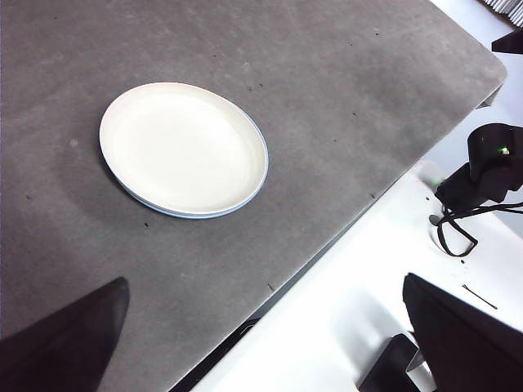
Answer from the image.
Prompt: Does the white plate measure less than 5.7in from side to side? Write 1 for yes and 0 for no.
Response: 0

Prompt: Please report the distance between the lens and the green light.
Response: About 18.4in

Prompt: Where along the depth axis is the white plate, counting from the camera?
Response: About 17.1in

